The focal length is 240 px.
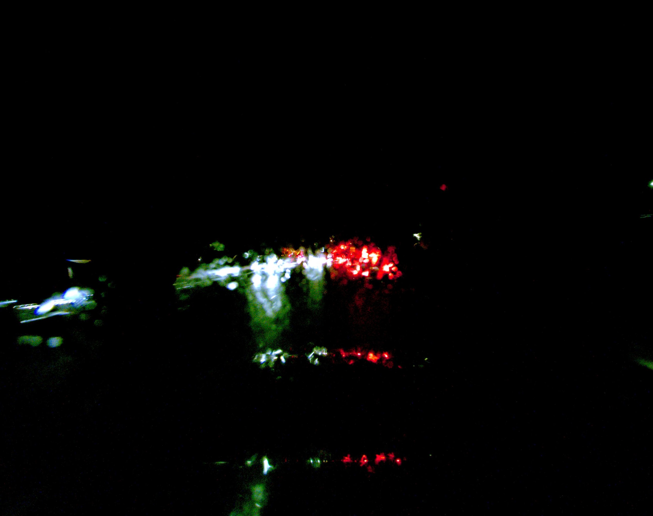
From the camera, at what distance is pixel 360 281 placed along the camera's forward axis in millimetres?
12930

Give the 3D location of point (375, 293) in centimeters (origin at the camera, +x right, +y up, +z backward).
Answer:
(188, -156, -1043)

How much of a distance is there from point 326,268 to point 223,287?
114 feet

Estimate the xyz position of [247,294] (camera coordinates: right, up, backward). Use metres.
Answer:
(-3.51, -1.58, -10.30)

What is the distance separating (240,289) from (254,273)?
1204 centimetres

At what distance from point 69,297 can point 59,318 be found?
1.60 ft

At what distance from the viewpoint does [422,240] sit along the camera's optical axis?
2113cm

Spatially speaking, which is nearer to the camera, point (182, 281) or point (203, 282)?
point (182, 281)

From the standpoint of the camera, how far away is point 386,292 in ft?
35.2

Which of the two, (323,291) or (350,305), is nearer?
(350,305)

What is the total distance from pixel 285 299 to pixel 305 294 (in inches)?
64.1

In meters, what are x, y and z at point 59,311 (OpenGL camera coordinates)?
(-6.04, -1.21, -5.44)

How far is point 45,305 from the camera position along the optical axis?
5.37 m

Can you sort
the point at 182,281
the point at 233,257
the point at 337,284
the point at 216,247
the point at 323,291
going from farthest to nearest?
the point at 233,257 > the point at 216,247 > the point at 337,284 > the point at 323,291 > the point at 182,281

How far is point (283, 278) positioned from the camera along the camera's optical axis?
18288mm

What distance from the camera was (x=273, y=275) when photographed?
23959 millimetres

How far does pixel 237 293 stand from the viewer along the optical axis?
419 inches

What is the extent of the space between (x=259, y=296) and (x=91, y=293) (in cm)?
502

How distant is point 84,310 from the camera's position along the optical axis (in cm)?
565

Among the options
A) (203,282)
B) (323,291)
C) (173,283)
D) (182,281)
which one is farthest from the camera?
(203,282)

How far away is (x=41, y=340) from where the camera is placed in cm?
492

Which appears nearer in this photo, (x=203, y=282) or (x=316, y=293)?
(x=316, y=293)

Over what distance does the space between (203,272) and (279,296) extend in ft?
29.1
